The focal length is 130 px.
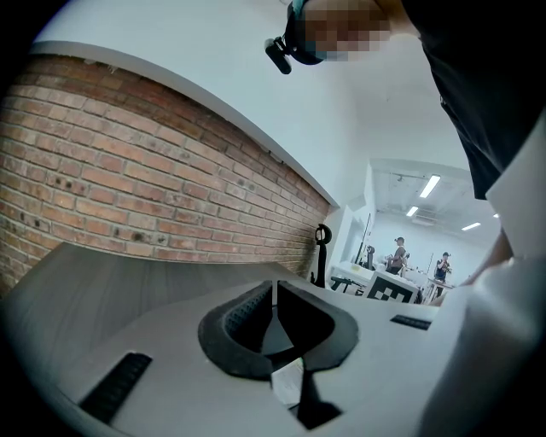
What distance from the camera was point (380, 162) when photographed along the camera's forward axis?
1.218 metres

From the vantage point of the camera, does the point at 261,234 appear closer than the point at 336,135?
Yes

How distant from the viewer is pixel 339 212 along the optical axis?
1234mm

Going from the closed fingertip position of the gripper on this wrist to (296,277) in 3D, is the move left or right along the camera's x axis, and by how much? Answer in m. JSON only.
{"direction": "right", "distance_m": 0.132}

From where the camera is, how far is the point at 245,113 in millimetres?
412

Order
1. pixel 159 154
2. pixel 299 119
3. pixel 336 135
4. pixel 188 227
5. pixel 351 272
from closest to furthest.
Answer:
1. pixel 159 154
2. pixel 188 227
3. pixel 299 119
4. pixel 336 135
5. pixel 351 272

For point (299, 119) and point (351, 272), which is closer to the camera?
point (299, 119)

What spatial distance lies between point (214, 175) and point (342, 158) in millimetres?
1153

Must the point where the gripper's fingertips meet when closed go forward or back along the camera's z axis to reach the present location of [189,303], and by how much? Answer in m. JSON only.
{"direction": "forward", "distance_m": 0.180}

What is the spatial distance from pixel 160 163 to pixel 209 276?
47.9 cm

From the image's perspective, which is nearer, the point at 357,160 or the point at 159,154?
the point at 159,154

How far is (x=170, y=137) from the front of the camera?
355 millimetres

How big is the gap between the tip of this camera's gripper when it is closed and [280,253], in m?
0.877

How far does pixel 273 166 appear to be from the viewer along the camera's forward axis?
73.3 centimetres

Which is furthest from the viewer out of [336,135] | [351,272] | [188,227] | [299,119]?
[351,272]

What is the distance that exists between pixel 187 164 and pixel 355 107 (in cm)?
214.2

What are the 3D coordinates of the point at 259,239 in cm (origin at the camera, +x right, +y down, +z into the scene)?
(-8.6, 13.9, 78.4)

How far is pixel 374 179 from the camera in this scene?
2.606 metres

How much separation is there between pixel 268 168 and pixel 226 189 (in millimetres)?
277

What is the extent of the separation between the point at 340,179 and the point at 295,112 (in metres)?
0.802

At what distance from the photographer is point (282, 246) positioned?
3.145 ft

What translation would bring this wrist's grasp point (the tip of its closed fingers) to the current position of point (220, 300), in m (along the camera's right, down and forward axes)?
(-0.183, 0.220, 0.253)

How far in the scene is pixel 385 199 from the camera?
3029 mm

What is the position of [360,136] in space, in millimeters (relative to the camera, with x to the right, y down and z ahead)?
(1082, -1001, 1274)

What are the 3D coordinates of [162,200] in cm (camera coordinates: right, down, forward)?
(-41.8, -6.4, 39.5)

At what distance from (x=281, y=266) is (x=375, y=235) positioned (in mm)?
3789

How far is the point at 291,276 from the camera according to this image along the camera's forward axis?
2.395 feet
